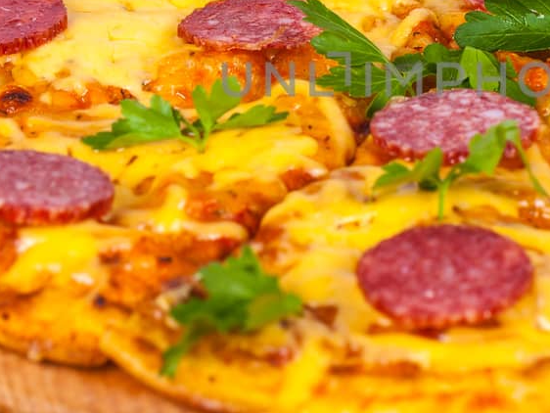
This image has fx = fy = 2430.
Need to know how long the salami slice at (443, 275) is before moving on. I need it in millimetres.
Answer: Estimated 36mm.
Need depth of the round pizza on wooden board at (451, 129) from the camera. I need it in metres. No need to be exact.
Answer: Roughly 0.54m from the viewpoint.
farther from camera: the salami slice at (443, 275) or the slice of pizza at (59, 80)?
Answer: The slice of pizza is farther.
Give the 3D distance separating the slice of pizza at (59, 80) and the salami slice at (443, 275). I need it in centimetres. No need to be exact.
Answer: Estimated: 14cm.
